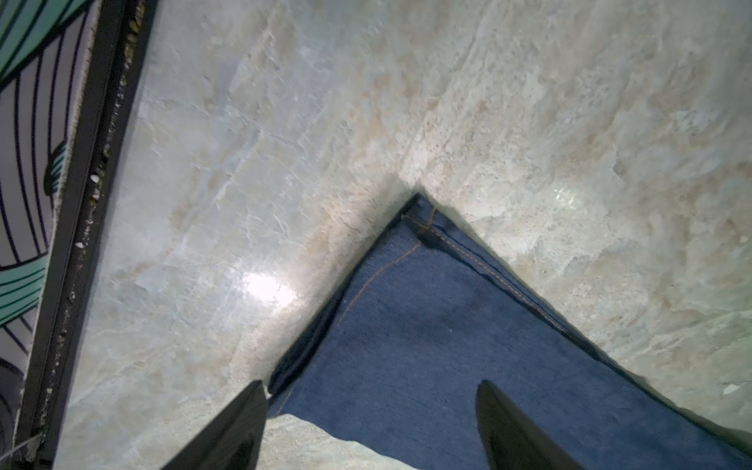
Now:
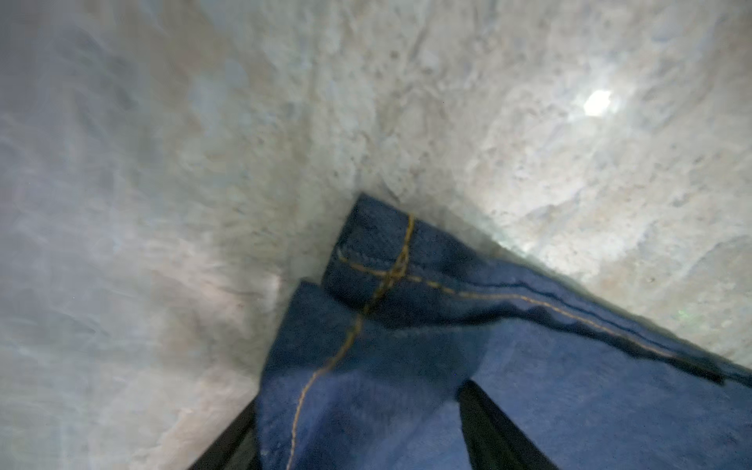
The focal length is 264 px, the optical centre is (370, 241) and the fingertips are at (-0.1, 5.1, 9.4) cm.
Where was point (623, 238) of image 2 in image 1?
[526, 242]
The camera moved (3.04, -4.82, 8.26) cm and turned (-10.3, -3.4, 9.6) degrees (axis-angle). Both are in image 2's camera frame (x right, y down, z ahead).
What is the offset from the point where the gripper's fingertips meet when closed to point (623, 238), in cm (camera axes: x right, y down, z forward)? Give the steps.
In image 1: (526, 242)
Lens distortion: small
Corrected for the turn = (526, 242) rotated by (10.3, 3.4, -9.6) degrees = (546, 164)
Shift in x = 546 - 623 = -77 px
Pixels from centre = 546 - 370 = 176 px
Depth = (focal length × move right - pixels from centre × move ahead) / shift = (264 × 3.04 - 176 × 8.26) / (-77) = (802.56 - 1453.76) / (-77) = -651.2 / (-77) = 8.5 cm
Right of the camera = (x - centre x) × depth / focal length = (623 - 370) × 8.5 / 264 = 8.1 cm
Down from the camera = (y - centre y) × depth / focal length = (238 - 241) × 8.5 / 264 = -0.1 cm
From the fingertips = (right, down, depth) - fingertips = (8.1, -0.1, 8.5) - (-0.1, 5.1, 9.4) = (8.2, -5.2, -0.9) cm
Is that point where the fingertips would close? no
